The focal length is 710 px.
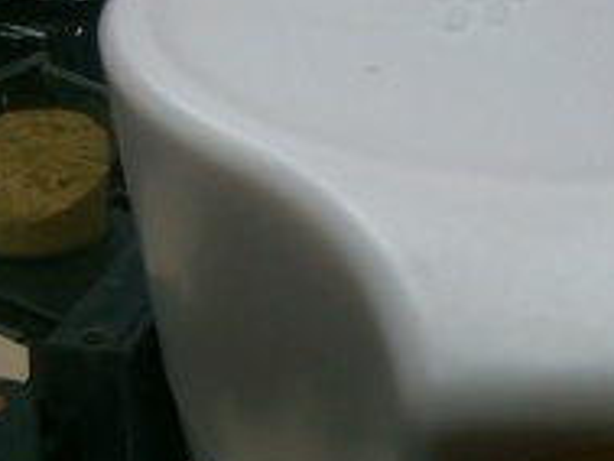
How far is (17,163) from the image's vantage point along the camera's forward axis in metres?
0.226

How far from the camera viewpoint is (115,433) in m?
0.075

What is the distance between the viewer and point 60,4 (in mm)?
217

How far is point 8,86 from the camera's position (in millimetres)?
220

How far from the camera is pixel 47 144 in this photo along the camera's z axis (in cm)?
22.6
